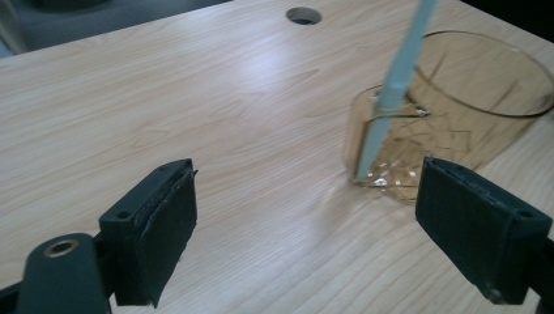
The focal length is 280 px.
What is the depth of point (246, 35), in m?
0.35
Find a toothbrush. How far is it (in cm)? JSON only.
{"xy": [399, 72], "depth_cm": 13.5}
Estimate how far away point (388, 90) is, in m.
0.14
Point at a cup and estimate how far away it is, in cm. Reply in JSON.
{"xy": [484, 84], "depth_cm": 19.0}
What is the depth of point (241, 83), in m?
0.29
